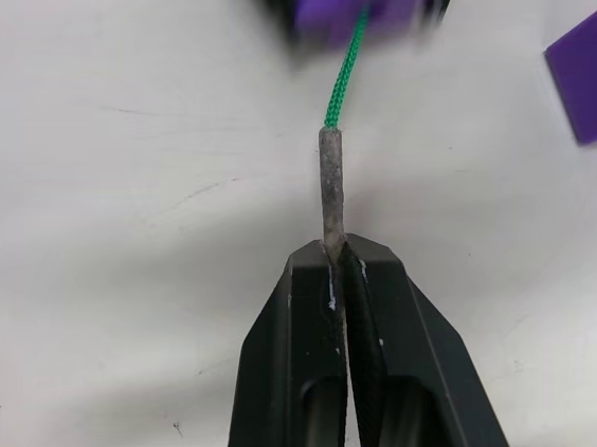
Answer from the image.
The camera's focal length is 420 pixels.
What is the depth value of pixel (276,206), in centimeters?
approximately 10.2 cm
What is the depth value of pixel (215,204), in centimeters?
approximately 10.2 cm
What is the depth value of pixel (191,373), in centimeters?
approximately 9.8 cm
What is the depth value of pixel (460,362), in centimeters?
approximately 6.4 cm
